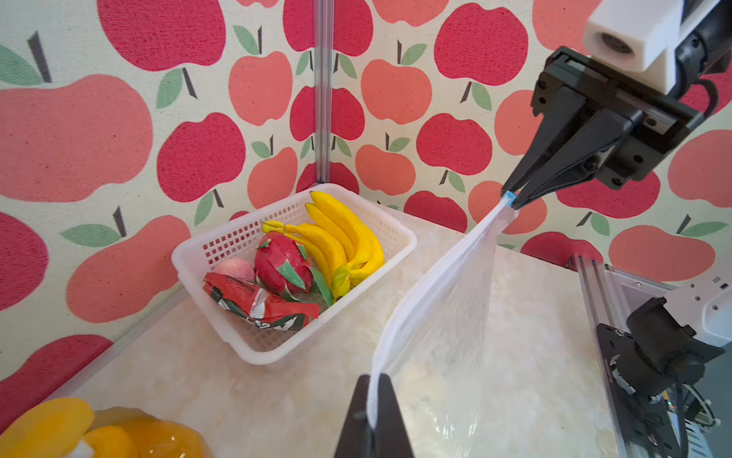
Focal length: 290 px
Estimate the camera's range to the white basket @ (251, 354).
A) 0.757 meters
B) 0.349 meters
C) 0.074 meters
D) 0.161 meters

B) 0.349 meters

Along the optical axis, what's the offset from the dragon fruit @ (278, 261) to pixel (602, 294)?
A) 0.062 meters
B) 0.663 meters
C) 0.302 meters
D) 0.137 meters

D) 0.137 meters

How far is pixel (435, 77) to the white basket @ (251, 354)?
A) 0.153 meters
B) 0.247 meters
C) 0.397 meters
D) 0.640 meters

D) 0.640 meters

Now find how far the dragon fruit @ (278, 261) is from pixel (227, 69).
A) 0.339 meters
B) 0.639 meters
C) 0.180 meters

A) 0.339 meters

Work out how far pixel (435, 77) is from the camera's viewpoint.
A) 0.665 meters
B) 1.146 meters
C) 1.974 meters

A) 0.665 meters

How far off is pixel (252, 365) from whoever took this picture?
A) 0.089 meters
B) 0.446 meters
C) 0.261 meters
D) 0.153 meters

B) 0.446 meters

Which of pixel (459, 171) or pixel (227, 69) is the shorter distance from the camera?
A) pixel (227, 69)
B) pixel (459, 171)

A) pixel (227, 69)

